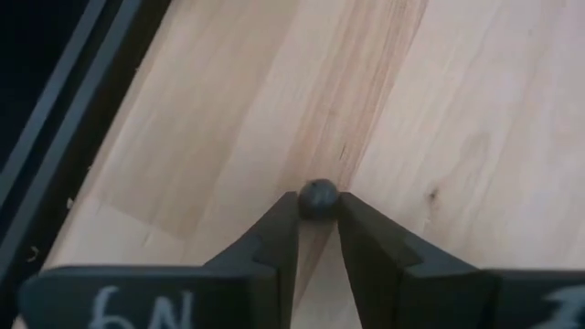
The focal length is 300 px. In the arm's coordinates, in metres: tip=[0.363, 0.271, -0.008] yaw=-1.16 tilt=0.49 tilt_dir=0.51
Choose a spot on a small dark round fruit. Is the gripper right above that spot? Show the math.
Small dark round fruit: at (319, 198)
Where the gripper would land: (320, 216)
Gap right in the picture ≈ 0.000 m
Gap up in the picture ≈ 0.007 m
Picture right, in the arm's axes = (cos(yaw), sin(yaw)) = (cos(-1.16), sin(-1.16)) = (0.399, -0.917)
Picture up, in the arm's axes = (-sin(yaw), cos(yaw)) = (0.917, 0.399)
Move = gap right × picture right + gap up × picture up = 0.000 × (0.399, -0.917) + 0.007 × (0.917, 0.399) = (0.006, 0.003) m
New position = tip + move = (0.363, 0.271) + (0.006, 0.003) = (0.369, 0.274) m
Length of the move = √(0.006² + 0.003²) = 0.007 m
Lined up (within 0.02 m)? 0.007 < 0.02, so yes
